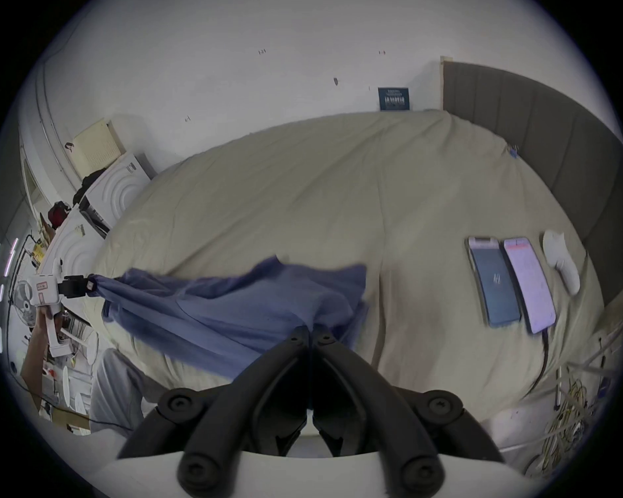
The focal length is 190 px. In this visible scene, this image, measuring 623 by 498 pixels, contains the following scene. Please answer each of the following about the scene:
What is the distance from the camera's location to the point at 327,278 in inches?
9.66

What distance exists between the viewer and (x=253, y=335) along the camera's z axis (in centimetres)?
21.9

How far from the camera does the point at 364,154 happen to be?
43.1cm

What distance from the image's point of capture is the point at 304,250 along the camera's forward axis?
0.291 meters

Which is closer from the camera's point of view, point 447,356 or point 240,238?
point 447,356

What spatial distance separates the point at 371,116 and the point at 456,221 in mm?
668

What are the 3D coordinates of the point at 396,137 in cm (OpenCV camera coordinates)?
(25.7, -33.8, 46.5)

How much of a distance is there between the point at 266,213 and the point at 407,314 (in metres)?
0.308

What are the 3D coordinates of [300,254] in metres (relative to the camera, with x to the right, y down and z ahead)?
(-0.017, 0.008, 0.289)

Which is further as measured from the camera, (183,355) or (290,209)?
(290,209)

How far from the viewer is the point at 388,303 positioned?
0.212 meters

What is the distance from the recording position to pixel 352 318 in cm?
20.2

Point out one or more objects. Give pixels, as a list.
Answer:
- white sock (561, 267)

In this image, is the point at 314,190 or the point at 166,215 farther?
the point at 166,215

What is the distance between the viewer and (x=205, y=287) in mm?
279

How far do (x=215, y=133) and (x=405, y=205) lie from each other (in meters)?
1.293

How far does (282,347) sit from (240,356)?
0.568ft

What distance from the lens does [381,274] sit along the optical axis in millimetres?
236
